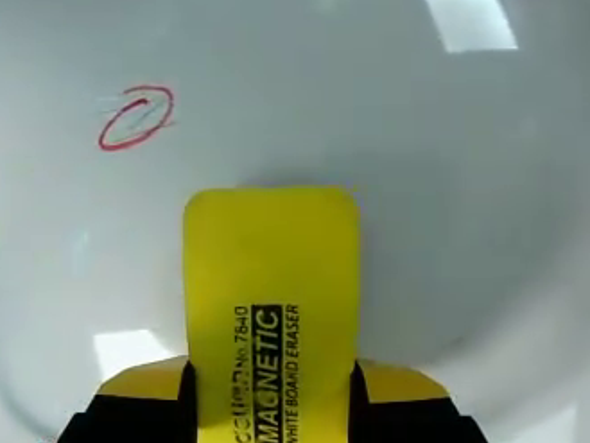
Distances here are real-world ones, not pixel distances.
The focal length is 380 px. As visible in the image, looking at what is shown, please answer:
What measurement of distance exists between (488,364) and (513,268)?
38mm

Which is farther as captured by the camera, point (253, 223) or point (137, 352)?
point (137, 352)

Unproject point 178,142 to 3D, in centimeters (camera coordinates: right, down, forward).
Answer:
(-4.2, -2.9, 13.1)

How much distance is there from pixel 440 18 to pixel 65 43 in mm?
165

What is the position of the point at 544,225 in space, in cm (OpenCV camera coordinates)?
(9.8, 0.3, 12.5)

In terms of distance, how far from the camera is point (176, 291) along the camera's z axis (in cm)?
12.9

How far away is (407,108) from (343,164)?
3.2cm

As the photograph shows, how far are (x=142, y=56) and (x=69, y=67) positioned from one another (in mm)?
38

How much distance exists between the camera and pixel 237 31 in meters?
0.133

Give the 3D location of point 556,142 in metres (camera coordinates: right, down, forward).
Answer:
(0.109, -0.031, 0.127)

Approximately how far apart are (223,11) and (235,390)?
0.445ft

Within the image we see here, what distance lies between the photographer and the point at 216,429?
0.293 ft

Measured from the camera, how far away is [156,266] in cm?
12.9

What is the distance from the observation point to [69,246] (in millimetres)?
131

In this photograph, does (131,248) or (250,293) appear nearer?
(250,293)

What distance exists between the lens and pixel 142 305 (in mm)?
129

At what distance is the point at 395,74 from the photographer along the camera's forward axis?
0.130 metres

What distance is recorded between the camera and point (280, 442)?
8.9 centimetres

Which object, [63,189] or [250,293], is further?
[63,189]

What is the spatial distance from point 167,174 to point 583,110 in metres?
0.178

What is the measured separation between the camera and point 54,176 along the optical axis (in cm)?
13.2
